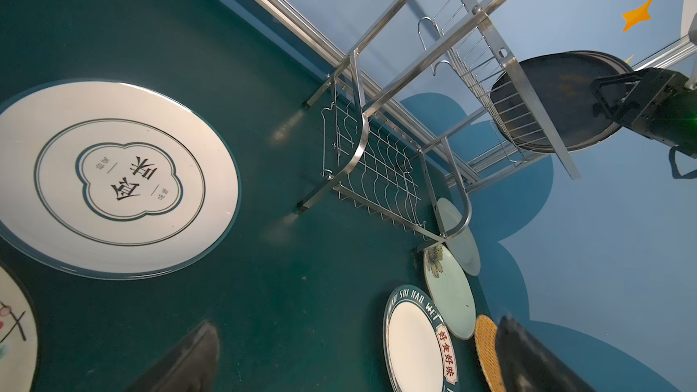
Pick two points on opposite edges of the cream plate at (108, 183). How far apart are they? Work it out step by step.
Actual span ≈ 18.3 cm
Opposite edges: (97, 277), (116, 82)
Span in pixels = √((116 − 97)² + (277 − 82)²) = 196 px
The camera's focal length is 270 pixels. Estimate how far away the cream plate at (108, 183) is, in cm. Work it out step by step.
Depth = focal length × actual span / span in pixels = 270 × 18.3 / 196 = 25.2 cm
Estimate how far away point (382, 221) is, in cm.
55.2
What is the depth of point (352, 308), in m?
0.40
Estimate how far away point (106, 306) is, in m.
0.22
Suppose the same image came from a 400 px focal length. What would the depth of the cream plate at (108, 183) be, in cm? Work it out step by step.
Depth = focal length × actual span / span in pixels = 400 × 18.3 / 196 = 37.3 cm
